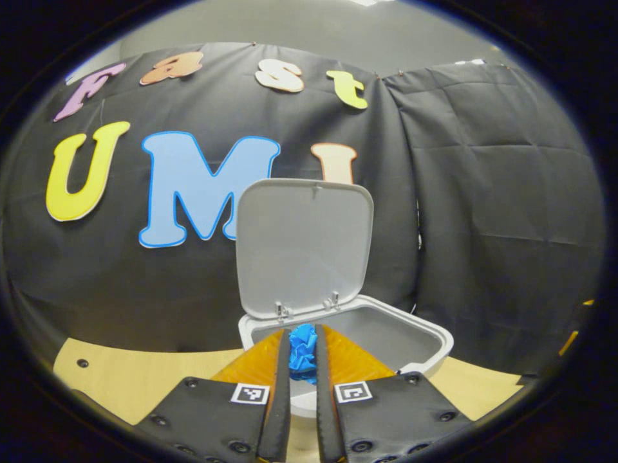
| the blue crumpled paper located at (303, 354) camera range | 0.096 m |
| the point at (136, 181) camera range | 0.362 m |
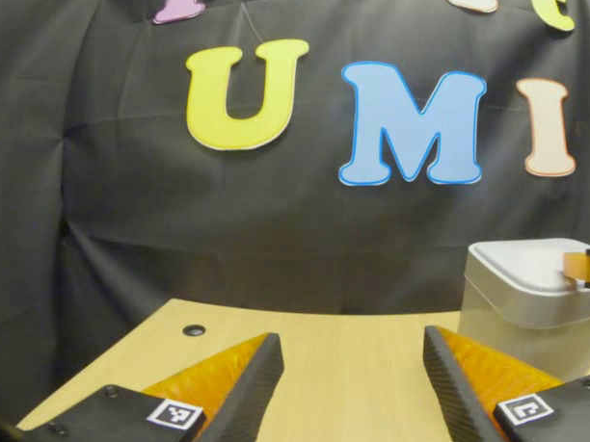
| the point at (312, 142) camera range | 0.670 m |
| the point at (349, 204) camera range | 0.695 m |
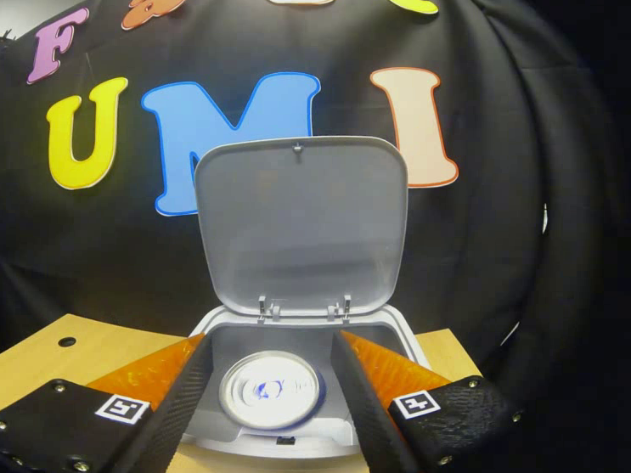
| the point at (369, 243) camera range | 0.260 m |
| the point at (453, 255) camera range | 0.538 m |
